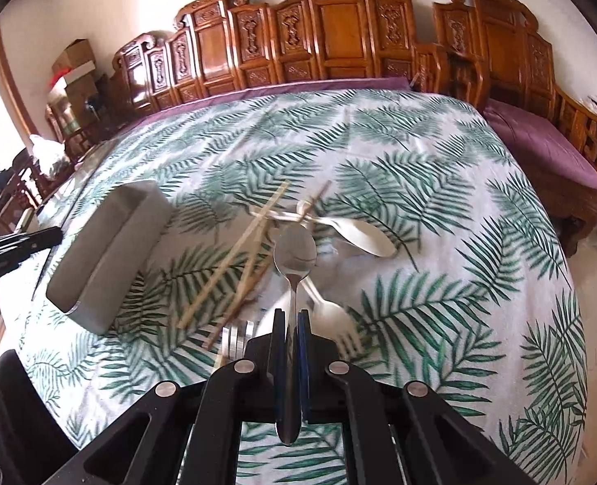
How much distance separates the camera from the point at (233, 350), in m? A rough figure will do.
0.18
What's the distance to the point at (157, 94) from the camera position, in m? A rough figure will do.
1.31
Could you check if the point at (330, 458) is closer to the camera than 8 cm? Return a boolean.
False
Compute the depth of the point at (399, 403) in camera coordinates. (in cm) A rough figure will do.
7
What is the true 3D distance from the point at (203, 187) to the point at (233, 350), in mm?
254
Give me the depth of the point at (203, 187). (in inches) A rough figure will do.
14
